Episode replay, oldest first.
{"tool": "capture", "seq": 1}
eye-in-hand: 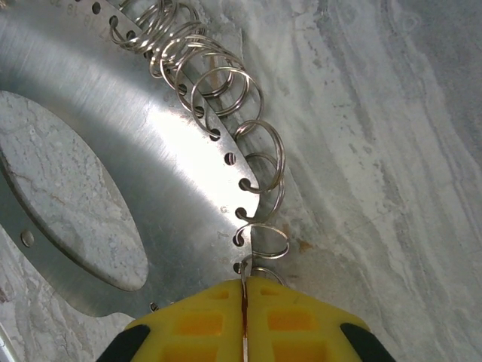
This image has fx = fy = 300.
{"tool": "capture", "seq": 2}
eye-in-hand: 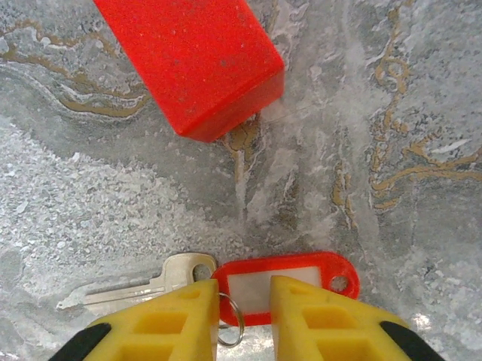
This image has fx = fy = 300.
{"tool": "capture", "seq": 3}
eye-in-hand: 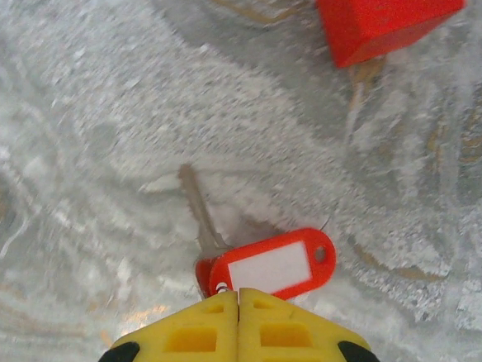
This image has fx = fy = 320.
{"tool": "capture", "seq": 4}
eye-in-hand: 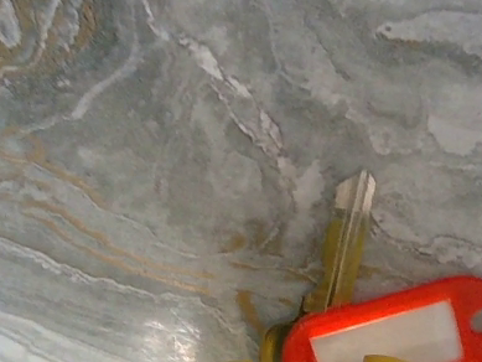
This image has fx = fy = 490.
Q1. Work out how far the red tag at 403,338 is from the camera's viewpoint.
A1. about 0.094 m

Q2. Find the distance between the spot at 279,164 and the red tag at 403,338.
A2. about 0.044 m

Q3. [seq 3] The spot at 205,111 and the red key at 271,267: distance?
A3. about 0.061 m

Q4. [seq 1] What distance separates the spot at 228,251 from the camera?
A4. about 0.103 m

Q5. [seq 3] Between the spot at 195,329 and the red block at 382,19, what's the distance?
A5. about 0.093 m

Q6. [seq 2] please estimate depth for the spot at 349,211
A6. about 0.092 m

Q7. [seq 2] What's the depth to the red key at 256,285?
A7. about 0.094 m

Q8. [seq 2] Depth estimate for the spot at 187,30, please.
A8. about 0.065 m

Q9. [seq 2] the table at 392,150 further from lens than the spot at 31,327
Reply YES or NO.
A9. NO

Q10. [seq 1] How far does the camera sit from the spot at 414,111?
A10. about 0.082 m

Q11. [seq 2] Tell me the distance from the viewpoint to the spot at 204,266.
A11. about 0.100 m

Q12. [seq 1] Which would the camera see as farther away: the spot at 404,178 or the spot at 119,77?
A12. the spot at 119,77

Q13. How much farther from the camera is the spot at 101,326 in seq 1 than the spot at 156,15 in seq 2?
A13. 0.069 m

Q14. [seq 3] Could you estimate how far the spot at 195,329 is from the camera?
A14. about 0.071 m

